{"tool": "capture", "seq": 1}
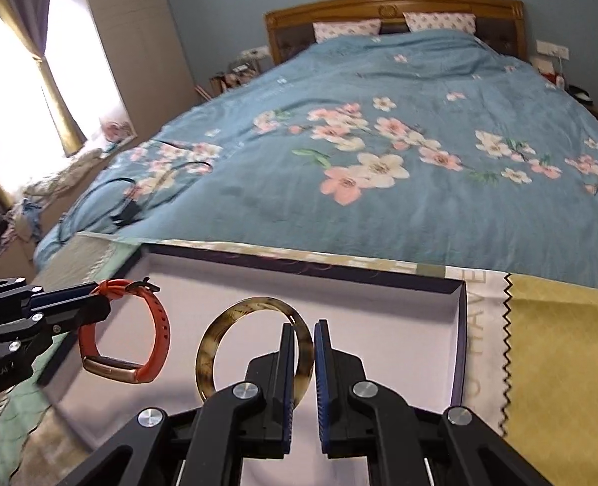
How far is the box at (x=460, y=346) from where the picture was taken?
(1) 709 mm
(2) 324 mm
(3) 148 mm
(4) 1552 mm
3
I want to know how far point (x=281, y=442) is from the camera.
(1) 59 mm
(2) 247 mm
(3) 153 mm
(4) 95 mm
1
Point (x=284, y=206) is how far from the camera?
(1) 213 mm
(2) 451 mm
2
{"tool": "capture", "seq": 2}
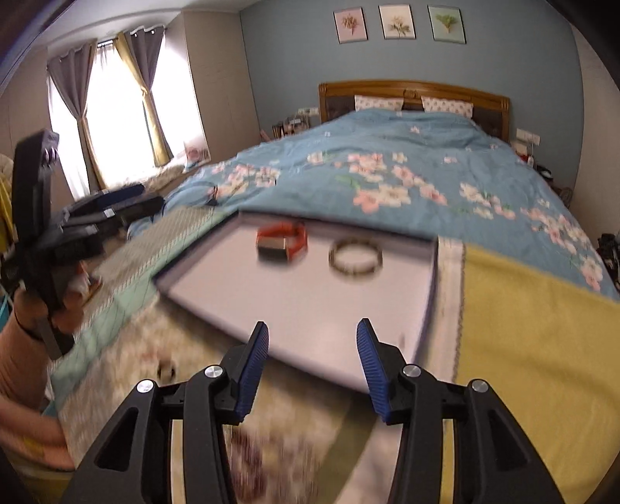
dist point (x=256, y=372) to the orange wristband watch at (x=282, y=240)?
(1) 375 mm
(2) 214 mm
2
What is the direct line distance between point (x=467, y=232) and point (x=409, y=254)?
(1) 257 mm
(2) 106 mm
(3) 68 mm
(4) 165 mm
1
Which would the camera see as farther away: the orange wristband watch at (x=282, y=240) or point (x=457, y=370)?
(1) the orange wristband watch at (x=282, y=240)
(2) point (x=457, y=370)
1
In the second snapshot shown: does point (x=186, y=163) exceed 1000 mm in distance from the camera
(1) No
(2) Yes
2
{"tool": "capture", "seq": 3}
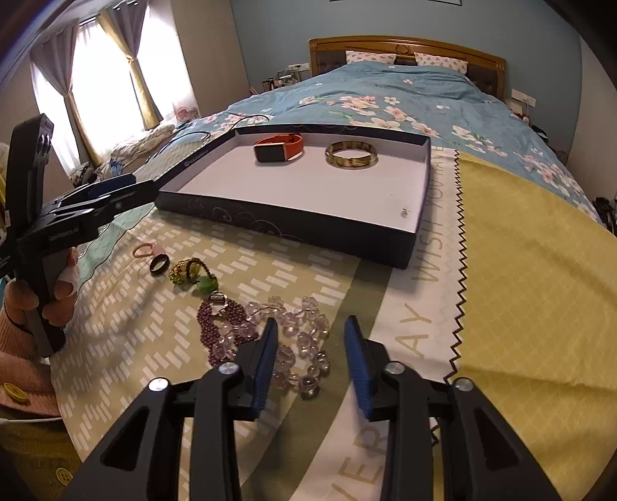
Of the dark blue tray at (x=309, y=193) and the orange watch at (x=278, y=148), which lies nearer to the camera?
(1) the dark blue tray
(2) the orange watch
1
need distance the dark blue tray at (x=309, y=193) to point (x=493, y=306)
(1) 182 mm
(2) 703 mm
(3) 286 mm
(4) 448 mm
1
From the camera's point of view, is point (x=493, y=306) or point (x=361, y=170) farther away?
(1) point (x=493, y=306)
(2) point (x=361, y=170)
2
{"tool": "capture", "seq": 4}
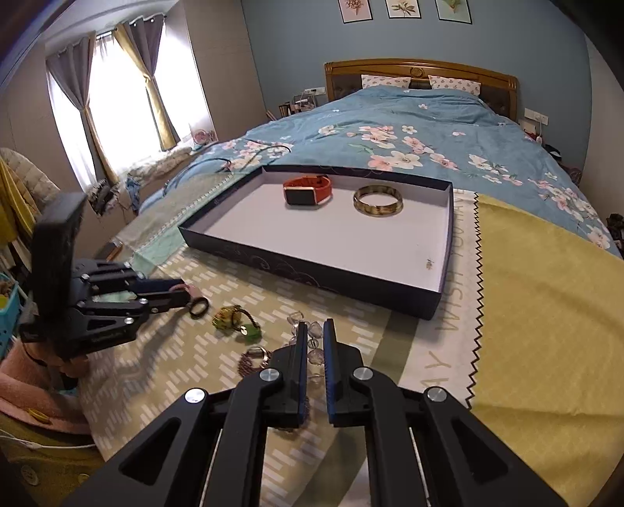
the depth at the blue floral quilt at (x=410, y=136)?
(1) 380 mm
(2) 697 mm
2
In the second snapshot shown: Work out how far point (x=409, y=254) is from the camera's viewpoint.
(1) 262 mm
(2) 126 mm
1
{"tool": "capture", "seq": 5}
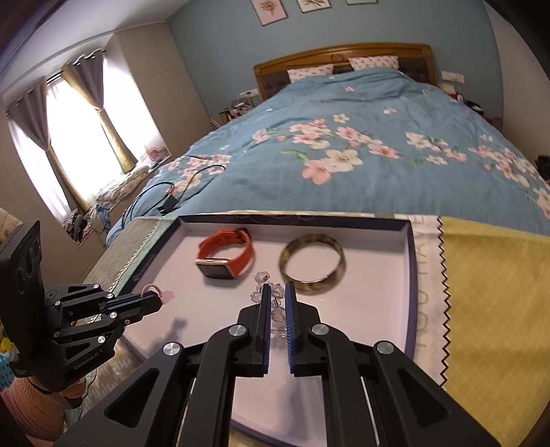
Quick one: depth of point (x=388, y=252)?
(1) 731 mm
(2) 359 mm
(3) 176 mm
3
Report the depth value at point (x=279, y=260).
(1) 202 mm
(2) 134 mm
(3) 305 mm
1
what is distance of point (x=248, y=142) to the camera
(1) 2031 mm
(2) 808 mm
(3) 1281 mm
2
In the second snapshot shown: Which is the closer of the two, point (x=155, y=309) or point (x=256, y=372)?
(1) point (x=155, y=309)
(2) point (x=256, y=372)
2
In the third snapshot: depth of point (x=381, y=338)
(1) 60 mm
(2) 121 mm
2
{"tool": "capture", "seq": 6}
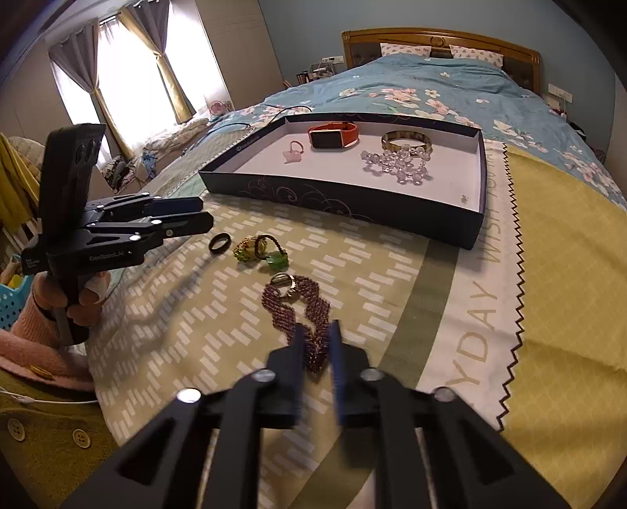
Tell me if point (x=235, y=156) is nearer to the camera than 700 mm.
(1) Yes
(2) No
1
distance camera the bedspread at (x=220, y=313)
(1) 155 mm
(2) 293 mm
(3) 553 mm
1
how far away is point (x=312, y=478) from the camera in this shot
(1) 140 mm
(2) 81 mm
2
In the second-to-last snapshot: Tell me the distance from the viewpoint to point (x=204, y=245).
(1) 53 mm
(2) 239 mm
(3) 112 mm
2
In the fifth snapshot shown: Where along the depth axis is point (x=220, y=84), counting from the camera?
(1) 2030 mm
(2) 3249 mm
1
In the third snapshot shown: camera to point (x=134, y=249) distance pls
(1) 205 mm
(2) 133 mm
1
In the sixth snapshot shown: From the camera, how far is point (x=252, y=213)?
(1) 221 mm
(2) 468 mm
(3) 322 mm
1
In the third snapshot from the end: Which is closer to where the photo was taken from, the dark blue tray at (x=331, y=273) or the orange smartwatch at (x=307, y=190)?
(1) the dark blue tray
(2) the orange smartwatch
1
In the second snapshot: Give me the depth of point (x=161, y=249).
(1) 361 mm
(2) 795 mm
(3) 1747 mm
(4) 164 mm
1
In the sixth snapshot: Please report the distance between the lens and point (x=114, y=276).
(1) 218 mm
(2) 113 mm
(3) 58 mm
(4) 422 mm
1
